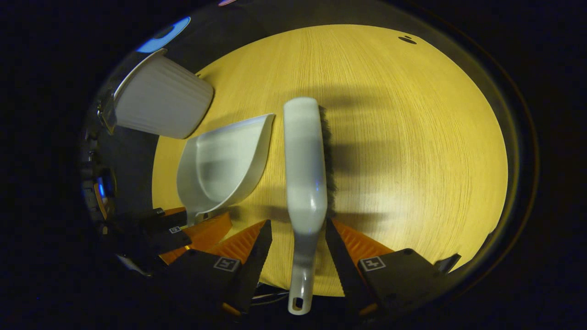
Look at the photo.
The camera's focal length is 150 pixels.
1. Please estimate how far the desk at <412, 137> lies from the dustpan at <224, 165>.
A: 252 mm B: 123 mm C: 60 mm
A
2. Need depth of the grey broom at <305, 160> from the camera.
A: 178 mm B: 122 mm C: 84 mm D: 260 mm
B
3. Which is closer: the desk at <412, 137>, the dustpan at <224, 165>?
A: the dustpan B: the desk
B
4. point <263, 169> further than 90 mm from cam
A: No B: Yes
B
5. Tell me the distance from the viewpoint to point <398, 120>.
A: 254 mm B: 67 mm C: 496 mm D: 130 mm
D
6. Of point <224, 193> and point <310, 160>, which sits deeper in the scene?
A: point <224, 193> B: point <310, 160>
A
7. I'd like to know how much farther point <244, 207> is than point <402, 107> from where the camera is.
A: 58 mm B: 28 mm
A
